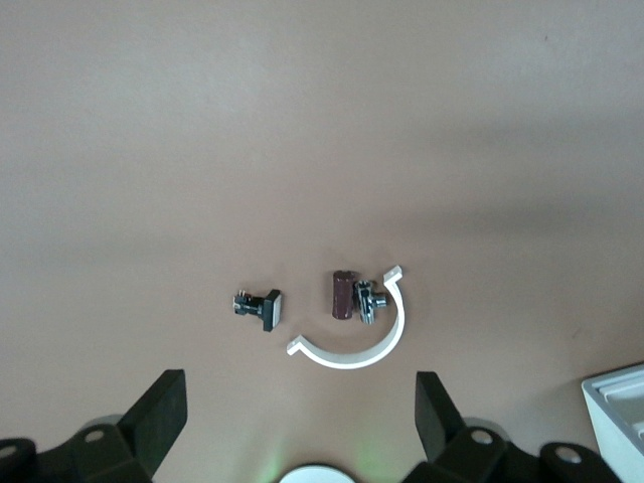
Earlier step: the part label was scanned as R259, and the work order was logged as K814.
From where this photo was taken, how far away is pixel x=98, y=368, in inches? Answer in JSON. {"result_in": 24.1}
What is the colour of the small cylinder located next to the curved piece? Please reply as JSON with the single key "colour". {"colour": "dark brown"}
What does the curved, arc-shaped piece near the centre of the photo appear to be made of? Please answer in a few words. Apparently plastic.
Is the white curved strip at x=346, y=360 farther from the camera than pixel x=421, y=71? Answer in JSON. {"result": true}
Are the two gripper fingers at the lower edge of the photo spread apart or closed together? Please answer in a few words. Spread apart.
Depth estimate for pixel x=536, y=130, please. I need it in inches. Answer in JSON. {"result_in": 17.8}
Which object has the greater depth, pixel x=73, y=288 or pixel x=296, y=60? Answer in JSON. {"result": "pixel x=73, y=288"}
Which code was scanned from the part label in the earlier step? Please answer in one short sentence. The part label was scanned as R259.
